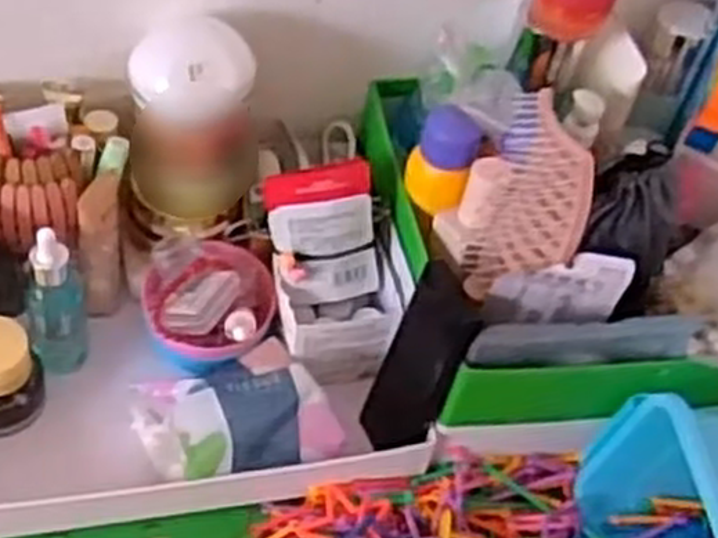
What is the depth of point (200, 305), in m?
0.683
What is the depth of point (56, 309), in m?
0.674
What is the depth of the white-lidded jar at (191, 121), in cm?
69.6
